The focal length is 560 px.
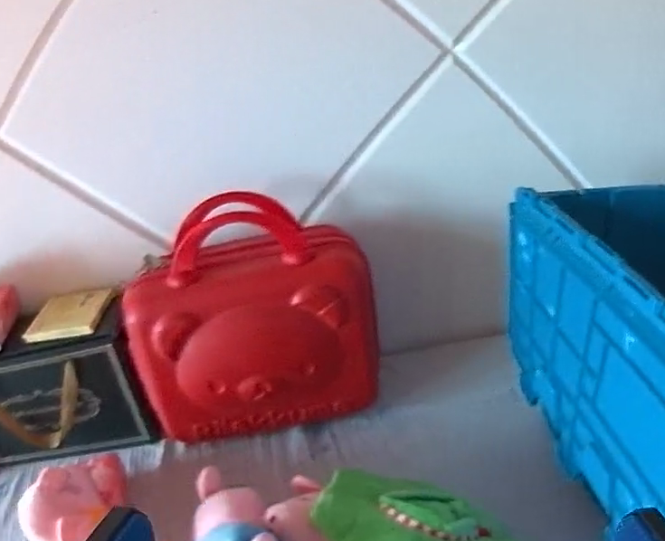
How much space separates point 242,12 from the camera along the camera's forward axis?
0.62 m

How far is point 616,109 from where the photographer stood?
0.74 meters

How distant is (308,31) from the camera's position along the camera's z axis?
64.5cm

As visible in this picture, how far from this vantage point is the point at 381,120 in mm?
708

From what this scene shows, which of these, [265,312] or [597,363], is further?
[265,312]

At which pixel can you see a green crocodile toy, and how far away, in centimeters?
(421,536), 43.0 centimeters

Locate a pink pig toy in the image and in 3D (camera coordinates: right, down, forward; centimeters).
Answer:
(226, 500), at (-10.7, 22.0, 50.4)

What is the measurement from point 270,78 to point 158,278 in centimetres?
27.6

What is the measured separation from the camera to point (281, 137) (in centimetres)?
70.1

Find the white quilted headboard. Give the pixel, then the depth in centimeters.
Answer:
(262, 3), 62.2 centimeters

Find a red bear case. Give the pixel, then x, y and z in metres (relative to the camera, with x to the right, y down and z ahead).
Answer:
(253, 346), at (-0.089, 0.085, 0.621)

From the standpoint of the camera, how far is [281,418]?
2.255 ft

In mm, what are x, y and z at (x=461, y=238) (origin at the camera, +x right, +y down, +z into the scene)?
(187, -49, 799)

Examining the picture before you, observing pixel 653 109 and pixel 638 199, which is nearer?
pixel 638 199

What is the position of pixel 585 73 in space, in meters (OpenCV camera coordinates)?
(0.352, -0.294, 0.708)

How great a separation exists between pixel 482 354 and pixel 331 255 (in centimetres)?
32.5

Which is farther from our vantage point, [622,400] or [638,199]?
[638,199]

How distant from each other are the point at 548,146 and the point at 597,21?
0.20 m

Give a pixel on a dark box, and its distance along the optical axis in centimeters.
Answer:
[54,405], 66.8 centimeters

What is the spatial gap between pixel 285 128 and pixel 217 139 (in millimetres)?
87

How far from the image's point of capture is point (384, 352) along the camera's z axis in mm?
856

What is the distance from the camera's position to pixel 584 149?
760mm
